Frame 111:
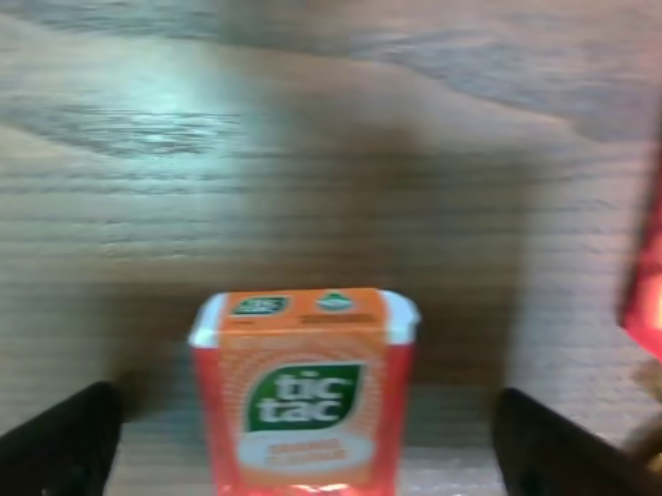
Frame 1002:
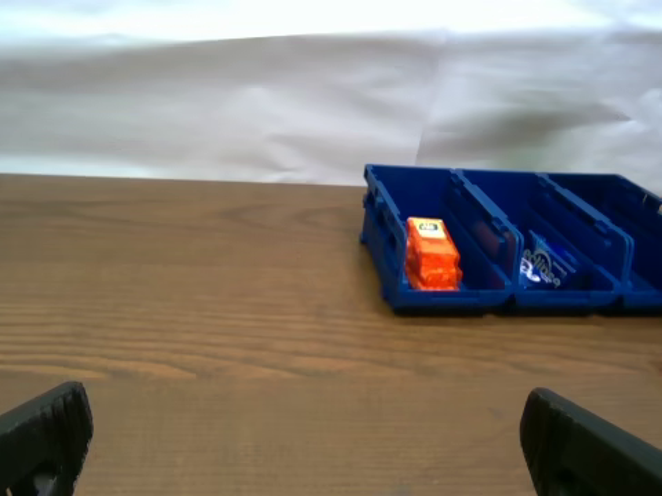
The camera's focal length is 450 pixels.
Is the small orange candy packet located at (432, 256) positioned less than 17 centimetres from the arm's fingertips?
No
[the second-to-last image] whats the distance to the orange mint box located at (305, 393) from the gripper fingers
1.9 centimetres
